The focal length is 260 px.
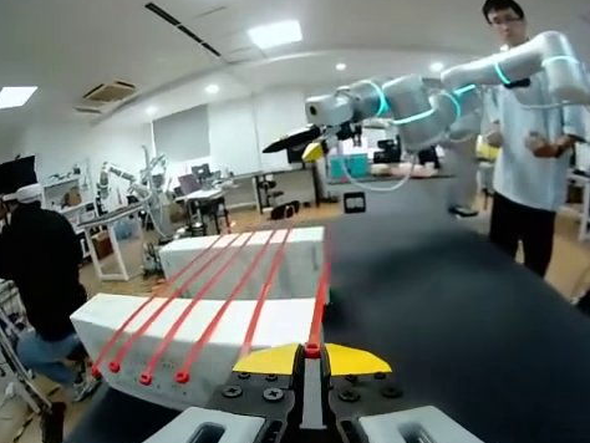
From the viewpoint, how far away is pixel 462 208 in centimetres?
218.8

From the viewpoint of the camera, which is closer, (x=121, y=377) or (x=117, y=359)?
(x=117, y=359)

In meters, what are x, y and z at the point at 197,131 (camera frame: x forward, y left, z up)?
(5.161, 2.114, 1.933)

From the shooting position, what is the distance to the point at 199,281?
0.403 m

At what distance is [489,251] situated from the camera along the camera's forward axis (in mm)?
455

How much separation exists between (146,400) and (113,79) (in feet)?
13.207

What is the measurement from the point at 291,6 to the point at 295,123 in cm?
283.1

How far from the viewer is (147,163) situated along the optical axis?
273.8cm

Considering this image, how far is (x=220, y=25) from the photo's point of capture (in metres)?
2.256

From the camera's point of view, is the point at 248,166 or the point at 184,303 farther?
the point at 248,166

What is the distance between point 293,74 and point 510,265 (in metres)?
4.687

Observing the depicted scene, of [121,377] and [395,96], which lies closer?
[121,377]

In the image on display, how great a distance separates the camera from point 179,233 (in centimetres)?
286.7

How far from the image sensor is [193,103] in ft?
15.654

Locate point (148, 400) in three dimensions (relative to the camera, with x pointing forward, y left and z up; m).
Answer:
(0.218, 0.175, -0.202)

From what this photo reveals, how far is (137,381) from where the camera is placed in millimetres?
207

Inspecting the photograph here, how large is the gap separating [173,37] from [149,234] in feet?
11.061
